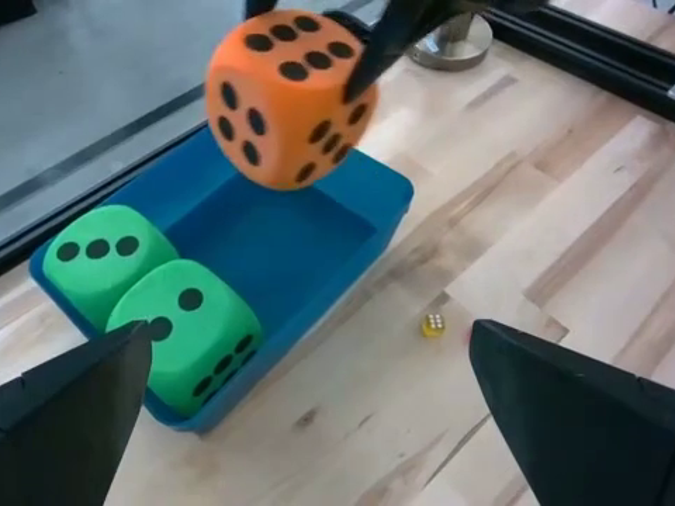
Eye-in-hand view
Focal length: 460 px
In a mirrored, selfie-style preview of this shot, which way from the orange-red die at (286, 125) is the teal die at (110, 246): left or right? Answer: right
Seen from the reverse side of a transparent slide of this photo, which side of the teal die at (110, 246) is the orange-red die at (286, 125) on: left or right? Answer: left
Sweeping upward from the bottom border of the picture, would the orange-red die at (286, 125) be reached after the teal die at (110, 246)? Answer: yes
